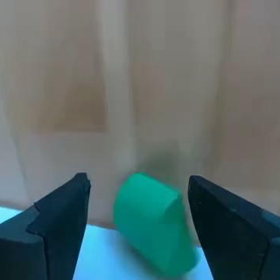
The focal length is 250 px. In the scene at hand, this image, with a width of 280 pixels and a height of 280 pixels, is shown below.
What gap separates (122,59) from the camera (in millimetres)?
99

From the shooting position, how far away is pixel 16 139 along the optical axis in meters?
0.120

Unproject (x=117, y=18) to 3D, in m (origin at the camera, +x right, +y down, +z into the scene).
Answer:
(-0.008, -0.045, 0.093)

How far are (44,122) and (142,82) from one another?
5.0 centimetres

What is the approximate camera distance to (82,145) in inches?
4.60

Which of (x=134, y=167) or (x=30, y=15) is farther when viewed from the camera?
(x=134, y=167)

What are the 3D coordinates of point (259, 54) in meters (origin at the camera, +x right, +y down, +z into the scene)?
(0.042, -0.031, 0.094)

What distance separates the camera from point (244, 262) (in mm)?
70

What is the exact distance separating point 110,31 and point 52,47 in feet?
0.081

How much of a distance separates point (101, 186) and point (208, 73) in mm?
71

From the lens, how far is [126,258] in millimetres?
126

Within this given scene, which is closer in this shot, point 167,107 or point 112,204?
point 167,107

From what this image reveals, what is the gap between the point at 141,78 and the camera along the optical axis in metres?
0.101

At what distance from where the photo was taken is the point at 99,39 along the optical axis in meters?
0.097

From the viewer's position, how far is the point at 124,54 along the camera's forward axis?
0.322 feet

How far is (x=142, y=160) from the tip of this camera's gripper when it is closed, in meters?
0.013

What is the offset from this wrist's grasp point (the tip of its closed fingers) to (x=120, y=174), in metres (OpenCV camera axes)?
(-0.010, -0.004, 0.011)

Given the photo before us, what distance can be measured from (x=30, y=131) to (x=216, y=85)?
85mm

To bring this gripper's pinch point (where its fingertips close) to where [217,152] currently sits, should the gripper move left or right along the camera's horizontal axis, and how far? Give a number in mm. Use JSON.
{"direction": "right", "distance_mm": 33}

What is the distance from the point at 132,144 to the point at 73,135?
1.10 inches

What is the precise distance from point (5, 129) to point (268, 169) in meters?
0.122

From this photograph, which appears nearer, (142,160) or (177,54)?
(177,54)

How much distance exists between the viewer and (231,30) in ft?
0.300

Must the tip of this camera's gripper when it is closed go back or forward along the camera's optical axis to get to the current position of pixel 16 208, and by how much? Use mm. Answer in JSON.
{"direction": "forward", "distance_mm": 29}

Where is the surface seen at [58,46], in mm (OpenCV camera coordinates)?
(-33, -38, 99)
